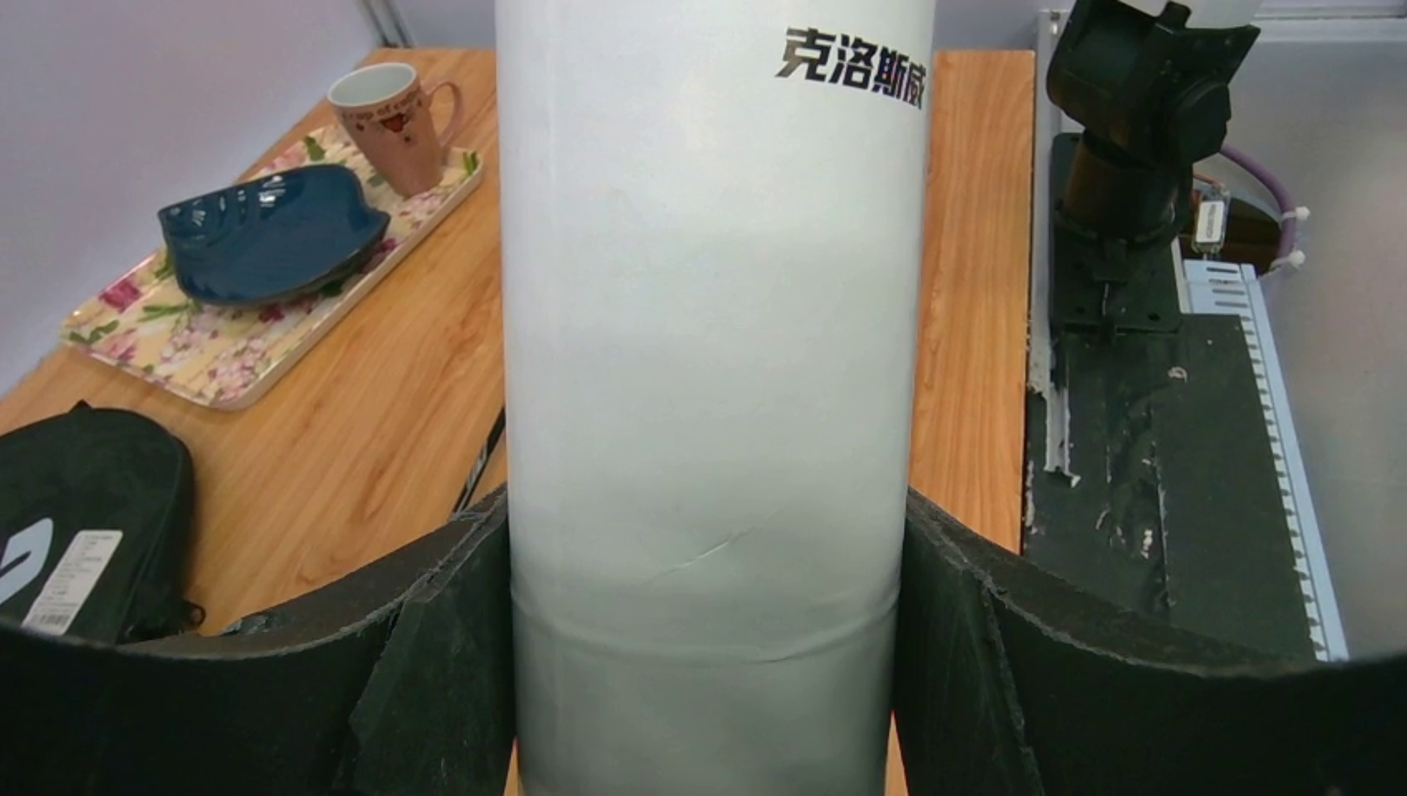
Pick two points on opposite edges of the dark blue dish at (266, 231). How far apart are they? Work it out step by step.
Real size ~ 15.5 cm
Opposite edges: (172, 268), (375, 209)
Apparent size = sqrt((375 - 172)**2 + (268 - 209)**2) = 211 px
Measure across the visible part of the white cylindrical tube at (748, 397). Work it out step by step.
Real size ~ 5.6 cm
Opposite edges: (506, 397), (911, 397)
Apparent size = 911 - 506 = 405 px
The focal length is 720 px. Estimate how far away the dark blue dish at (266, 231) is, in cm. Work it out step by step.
Depth = focal length * real size / apparent size = 720 * 15.5 / 211 = 52.9 cm
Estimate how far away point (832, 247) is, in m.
0.09
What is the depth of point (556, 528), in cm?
9.3
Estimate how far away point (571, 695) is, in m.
0.10
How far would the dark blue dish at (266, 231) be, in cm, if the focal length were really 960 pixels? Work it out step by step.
Depth = focal length * real size / apparent size = 960 * 15.5 / 211 = 70.5 cm
